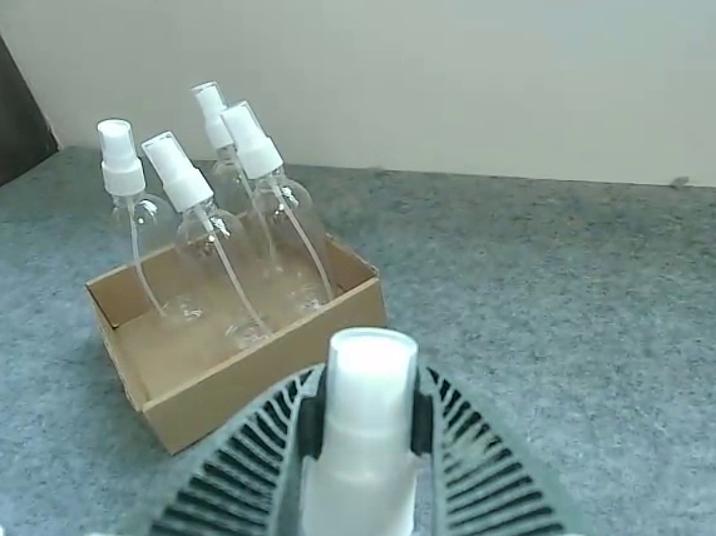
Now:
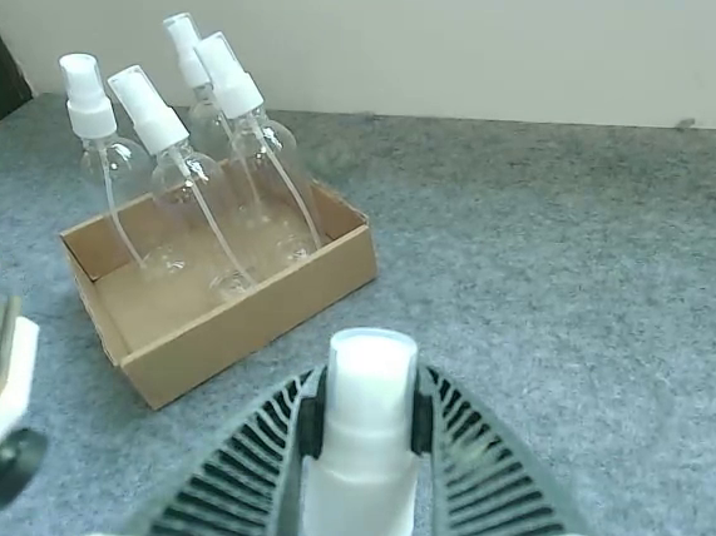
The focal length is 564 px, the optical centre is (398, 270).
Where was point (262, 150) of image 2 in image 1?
[280, 208]
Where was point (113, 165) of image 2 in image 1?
[140, 220]
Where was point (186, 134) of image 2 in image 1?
[211, 193]
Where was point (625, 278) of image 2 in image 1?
[623, 330]
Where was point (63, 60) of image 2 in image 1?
[100, 125]
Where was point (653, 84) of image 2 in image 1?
[648, 145]
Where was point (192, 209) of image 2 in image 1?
[213, 261]
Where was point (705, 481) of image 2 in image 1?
[702, 530]
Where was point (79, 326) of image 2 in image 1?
[99, 372]
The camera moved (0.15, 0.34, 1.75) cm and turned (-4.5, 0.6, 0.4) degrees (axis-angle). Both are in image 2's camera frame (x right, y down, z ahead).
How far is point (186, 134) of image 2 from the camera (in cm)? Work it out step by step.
Same point in image 1: (211, 193)
Lens distortion: small
With the camera's turn undone = (211, 193) rotated by (4.5, -0.6, -0.4) degrees = (201, 148)
Parallax in x = 201 - 186 = 15 px
Pixels from centre = 201 - 398 = -197 px
Depth = (focal length × move right - pixels from centre × move ahead) / parallax = (564 × 0.15 - (-197) × 1.75) / 15 = (84.6 - (-344.75)) / 15 = 429.35 / 15 = 28.6 cm
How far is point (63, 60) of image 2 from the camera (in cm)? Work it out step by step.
Same point in image 1: (100, 125)
Lens distortion: small
With the camera's turn undone = (100, 125) rotated by (4.5, -0.6, -0.4) degrees = (84, 78)
Parallax in x = 84 - 63 = 21 px
Pixels from centre = 84 - 398 = -314 px
Depth = (focal length × move right - pixels from centre × move ahead) / parallax = (564 × 0.15 - (-314) × 1.75) / 21 = (84.6 - (-549.5)) / 21 = 634.1 / 21 = 30.2 cm
